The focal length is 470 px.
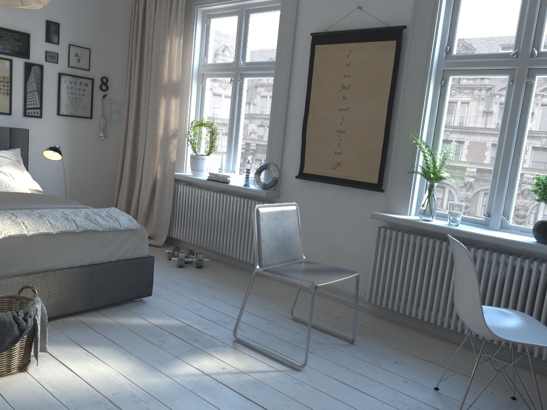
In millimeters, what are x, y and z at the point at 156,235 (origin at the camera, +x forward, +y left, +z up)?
(4799, 1188, -223)

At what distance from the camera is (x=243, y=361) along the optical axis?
2521 millimetres

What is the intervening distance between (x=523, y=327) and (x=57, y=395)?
212 cm

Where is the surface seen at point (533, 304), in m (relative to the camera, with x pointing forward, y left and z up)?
(2.78, -1.53, -0.53)

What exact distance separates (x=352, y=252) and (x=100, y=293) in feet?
5.93

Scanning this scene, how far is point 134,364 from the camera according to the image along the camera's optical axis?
2370mm

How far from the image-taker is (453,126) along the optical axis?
10.4 feet

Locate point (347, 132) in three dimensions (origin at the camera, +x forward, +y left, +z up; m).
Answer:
(3.52, -0.55, 0.60)

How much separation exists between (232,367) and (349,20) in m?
2.58

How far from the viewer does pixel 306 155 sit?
3.78m

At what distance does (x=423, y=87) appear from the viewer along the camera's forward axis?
3151mm

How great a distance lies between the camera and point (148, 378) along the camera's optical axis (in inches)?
88.5

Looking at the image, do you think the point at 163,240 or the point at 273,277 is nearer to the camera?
the point at 273,277

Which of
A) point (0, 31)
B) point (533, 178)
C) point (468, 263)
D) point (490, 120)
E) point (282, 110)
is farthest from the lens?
point (0, 31)

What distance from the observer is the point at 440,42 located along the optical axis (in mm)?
3148

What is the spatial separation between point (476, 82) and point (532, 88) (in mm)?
341

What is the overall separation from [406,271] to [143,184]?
2825mm

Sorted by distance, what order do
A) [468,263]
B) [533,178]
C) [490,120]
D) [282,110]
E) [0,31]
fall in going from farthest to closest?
[0,31], [282,110], [490,120], [533,178], [468,263]

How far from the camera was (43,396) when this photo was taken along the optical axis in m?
2.02

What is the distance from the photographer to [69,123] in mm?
4832

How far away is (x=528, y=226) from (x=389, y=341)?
1.11 m

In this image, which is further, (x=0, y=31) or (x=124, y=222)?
(x=0, y=31)

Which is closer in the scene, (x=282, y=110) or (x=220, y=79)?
(x=282, y=110)
